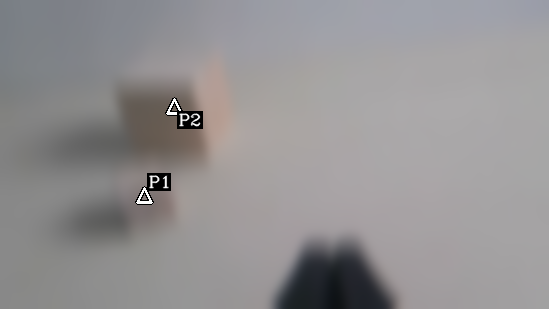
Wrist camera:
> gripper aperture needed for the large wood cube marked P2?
0.110m
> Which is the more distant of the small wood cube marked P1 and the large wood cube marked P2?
the large wood cube
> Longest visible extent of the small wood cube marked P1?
0.052m
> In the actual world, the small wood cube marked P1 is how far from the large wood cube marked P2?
0.099m
